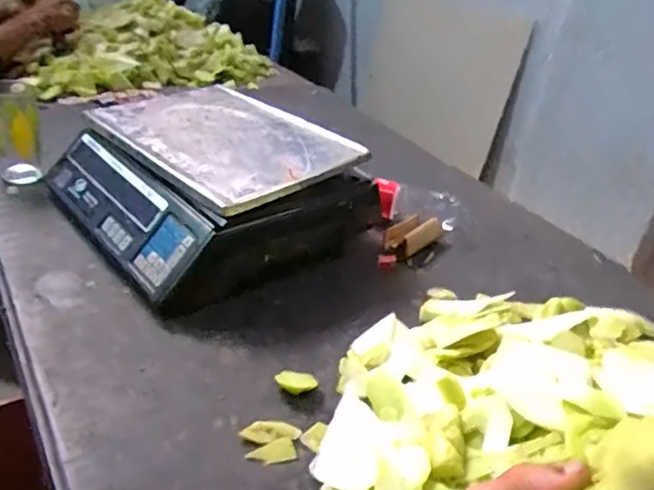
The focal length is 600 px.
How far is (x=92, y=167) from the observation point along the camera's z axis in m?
0.796

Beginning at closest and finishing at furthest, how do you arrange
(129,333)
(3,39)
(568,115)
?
(129,333), (3,39), (568,115)

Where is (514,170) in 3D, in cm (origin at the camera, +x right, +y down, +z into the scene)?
(54.9, -22.0, 176.2)

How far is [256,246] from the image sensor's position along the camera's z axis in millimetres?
688

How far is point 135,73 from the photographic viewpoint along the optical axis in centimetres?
132.3

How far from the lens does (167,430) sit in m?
0.519

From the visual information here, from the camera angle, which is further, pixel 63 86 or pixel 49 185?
pixel 63 86

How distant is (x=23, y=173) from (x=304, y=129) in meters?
0.424

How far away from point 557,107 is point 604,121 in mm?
155

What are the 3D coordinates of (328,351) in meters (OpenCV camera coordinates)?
(0.002, 0.115, 0.649)

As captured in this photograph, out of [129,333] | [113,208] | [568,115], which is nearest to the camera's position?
[129,333]

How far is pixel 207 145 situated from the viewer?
0.767m

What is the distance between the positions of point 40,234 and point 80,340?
0.232 m

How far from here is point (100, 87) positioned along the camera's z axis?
1.305 m

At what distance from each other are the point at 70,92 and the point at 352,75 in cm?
162.3

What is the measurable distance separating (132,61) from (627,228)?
122.2 cm

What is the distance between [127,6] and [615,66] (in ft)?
4.293

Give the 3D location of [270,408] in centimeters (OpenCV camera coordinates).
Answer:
(-5.2, 14.9, 54.8)

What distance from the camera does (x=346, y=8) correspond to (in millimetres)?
2614

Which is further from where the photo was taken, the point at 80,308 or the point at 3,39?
the point at 3,39

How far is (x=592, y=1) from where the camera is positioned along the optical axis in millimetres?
1520

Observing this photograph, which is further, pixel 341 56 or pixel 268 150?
pixel 341 56

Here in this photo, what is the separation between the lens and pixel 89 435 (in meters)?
0.503
